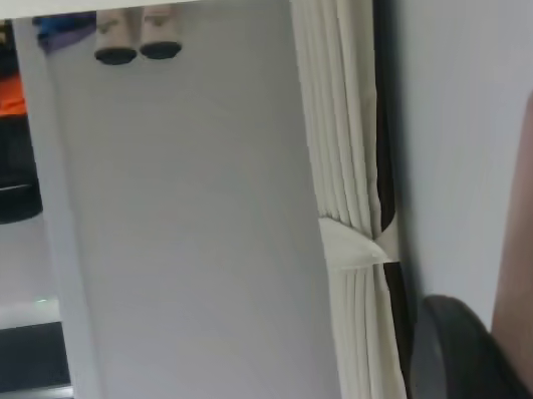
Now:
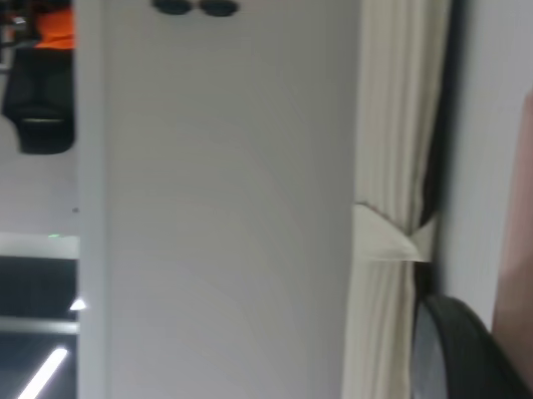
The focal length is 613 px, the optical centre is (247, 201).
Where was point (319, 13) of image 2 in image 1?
[257, 42]
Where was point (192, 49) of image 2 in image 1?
[140, 95]
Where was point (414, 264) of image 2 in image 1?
[383, 265]
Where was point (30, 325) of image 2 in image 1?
[29, 396]
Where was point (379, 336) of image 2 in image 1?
[365, 342]
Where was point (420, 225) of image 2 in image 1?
[382, 227]
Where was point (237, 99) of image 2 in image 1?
[192, 136]
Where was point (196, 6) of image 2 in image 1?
[138, 53]
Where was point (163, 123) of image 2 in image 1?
[123, 170]
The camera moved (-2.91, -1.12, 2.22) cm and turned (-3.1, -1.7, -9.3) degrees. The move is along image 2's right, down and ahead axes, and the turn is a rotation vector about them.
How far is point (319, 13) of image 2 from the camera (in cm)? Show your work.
Match in image 1: (257, 42)
Lens distortion: small
With the camera's turn undone = (257, 42) rotated by (3.1, 1.7, 9.3) degrees = (304, 11)
Disparity in x = 304 - 319 = -15 px
Pixels from centre = 304 - 247 = 57 px
Depth = (focal length * move right - pixels from centre * move ahead) / disparity = (613 * (-2.91) - 57 * 2.22) / (-15) = (-1783.83 - 126.54) / (-15) = -1910.37 / (-15) = 127.4 cm
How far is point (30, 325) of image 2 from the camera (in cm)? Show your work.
Match in image 1: (29, 396)
Lens distortion: small
With the camera's turn undone = (29, 396) rotated by (3.1, 1.7, 9.3) degrees = (27, 323)
Disparity in x = 27 - 30 = -3 px, too small to triangulate
Estimated depth ~ 368.9 cm
